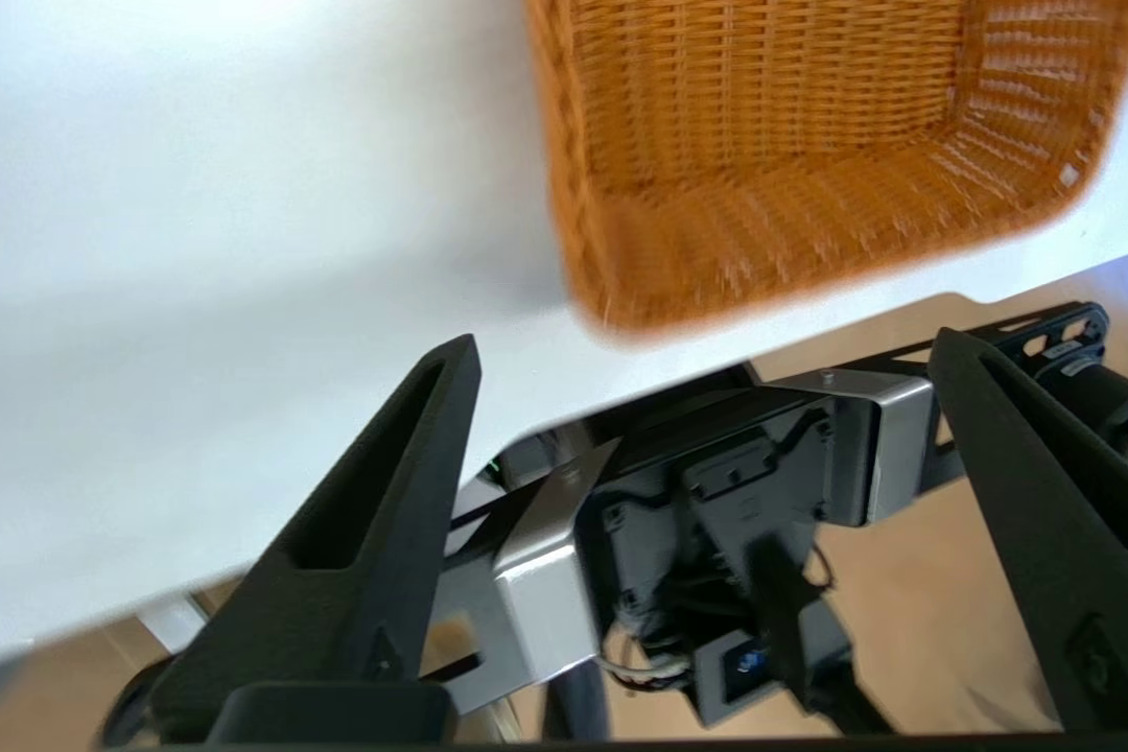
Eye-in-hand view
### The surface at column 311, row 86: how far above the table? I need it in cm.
approx. 0.0 centimeters

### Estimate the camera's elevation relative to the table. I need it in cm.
approx. 30.9 centimeters

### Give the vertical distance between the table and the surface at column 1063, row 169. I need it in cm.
approx. 8.5 centimeters

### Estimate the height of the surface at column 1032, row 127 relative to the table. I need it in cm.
approx. 6.1 centimeters

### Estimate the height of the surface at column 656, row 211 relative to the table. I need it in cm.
approx. 2.4 centimeters

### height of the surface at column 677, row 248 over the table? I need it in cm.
approx. 5.4 centimeters

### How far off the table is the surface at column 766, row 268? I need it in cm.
approx. 8.2 centimeters

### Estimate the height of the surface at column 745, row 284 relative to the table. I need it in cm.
approx. 8.7 centimeters

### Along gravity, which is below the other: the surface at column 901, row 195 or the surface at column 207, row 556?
the surface at column 207, row 556

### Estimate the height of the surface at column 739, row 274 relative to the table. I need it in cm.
approx. 8.1 centimeters

